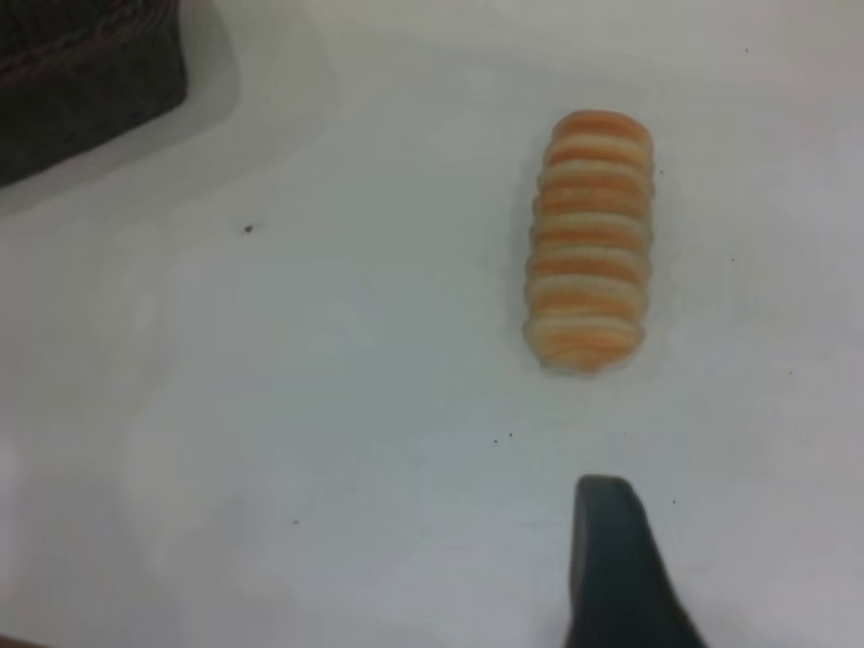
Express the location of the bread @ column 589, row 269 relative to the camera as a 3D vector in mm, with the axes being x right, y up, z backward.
83, 31, -416

